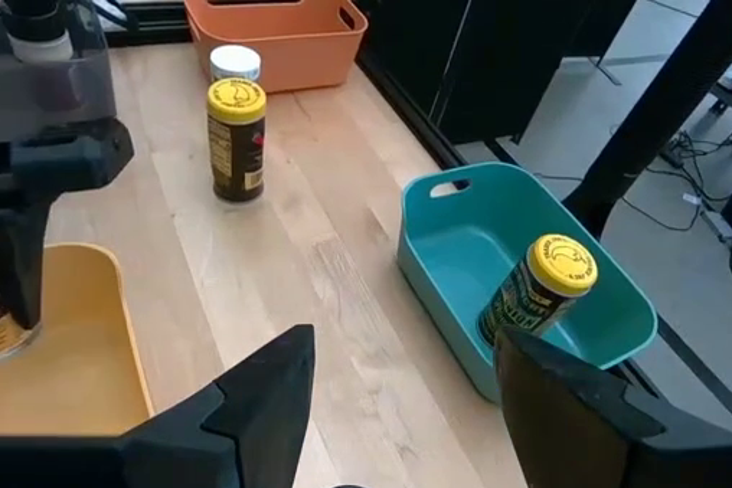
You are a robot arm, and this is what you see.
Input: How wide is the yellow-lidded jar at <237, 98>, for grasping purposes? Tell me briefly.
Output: The yellow-lidded jar at <237, 98>: about 4.7 cm.
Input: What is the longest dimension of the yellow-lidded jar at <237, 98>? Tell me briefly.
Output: around 11.1 cm
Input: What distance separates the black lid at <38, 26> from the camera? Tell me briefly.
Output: The camera is 39.6 cm from the black lid at <38, 26>.
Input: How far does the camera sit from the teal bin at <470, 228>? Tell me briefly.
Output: The teal bin at <470, 228> sits about 47.7 cm away.
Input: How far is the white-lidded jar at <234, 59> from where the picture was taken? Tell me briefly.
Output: Close to 42.0 cm.
